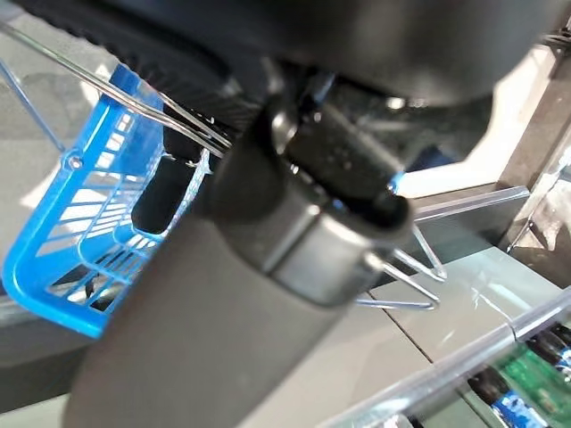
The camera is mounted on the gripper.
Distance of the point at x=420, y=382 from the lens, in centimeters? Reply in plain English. The distance between the lens and the point at x=420, y=382 is 48.7 cm.
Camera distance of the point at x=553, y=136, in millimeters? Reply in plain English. The distance from the camera to the point at x=553, y=136 is 1041 mm.
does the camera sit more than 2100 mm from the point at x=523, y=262 no
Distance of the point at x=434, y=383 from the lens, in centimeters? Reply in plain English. The distance between the lens and the point at x=434, y=383 is 49.7 cm.
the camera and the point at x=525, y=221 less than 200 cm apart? yes
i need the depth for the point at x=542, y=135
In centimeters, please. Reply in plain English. The estimated depth of the point at x=542, y=135 from the camera is 107.2 cm.
